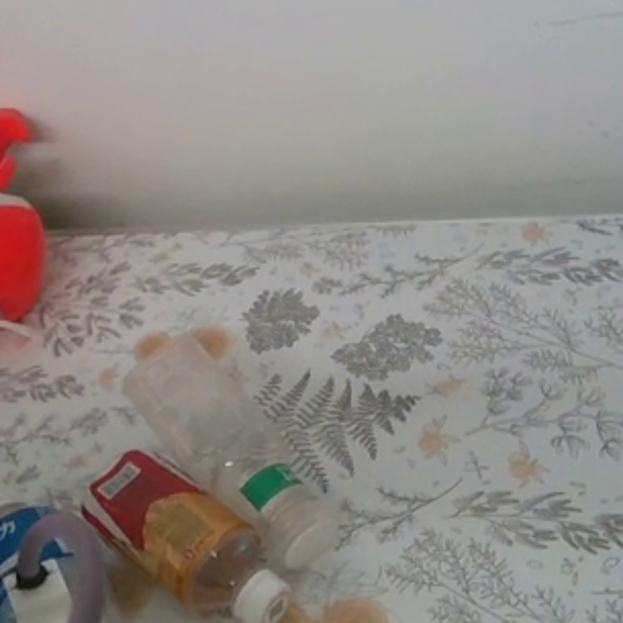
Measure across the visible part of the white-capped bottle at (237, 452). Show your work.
Real size ≈ 5.6 cm
Edges: (200, 483), (273, 424)
Size in pixels = √((273 - 200)² + (483 - 424)²) = 94 px
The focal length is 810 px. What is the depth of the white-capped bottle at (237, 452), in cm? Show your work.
Depth = focal length × real size / size in pixels = 810 × 5.6 / 94 = 48.3 cm
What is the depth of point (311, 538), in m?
0.451
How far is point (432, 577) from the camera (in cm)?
45.1
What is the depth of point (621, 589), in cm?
42.2
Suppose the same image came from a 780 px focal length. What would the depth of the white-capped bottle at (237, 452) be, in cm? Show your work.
Depth = focal length × real size / size in pixels = 780 × 5.6 / 94 = 46.5 cm
